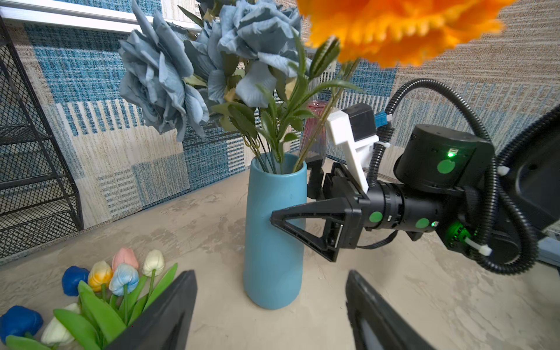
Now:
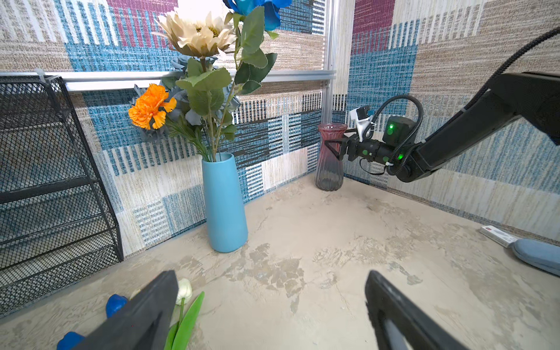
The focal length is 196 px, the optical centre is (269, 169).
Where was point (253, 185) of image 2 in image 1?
[234, 160]
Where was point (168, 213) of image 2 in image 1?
[139, 183]
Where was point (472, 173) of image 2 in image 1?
hidden
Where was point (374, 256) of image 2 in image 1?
hidden
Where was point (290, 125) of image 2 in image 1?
hidden
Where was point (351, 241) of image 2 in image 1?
hidden
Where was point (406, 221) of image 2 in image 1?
hidden
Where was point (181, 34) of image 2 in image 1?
out of view
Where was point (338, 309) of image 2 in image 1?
[316, 279]
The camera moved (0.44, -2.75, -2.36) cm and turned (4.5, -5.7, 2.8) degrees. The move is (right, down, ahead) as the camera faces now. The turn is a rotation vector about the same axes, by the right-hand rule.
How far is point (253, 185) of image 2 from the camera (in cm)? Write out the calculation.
In image 1: (234, 160)
Lens distortion: small
Corrected for the turn = (234, 160) rotated by (-4.5, 5.7, -2.8) degrees = (254, 177)
Parallax in y = 177 − 185 = -8 px, too small to triangulate
Depth ≈ 72.9 cm
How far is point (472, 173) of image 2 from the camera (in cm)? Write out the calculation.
In image 1: hidden, so can't triangulate
Depth ≈ 56.0 cm
